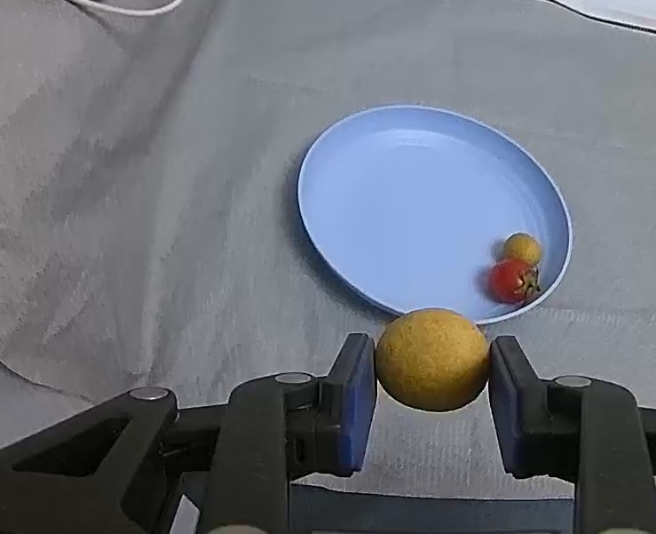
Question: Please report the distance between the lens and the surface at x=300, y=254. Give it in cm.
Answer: ~43.1 centimetres

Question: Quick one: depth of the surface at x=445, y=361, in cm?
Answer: ~13.4 centimetres

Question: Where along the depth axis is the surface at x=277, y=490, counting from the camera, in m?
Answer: ~0.076 metres

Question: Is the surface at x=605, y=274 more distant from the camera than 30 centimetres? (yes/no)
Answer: yes

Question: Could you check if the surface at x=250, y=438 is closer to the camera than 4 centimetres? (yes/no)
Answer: no

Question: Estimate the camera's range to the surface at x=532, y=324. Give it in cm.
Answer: ~42.5 centimetres

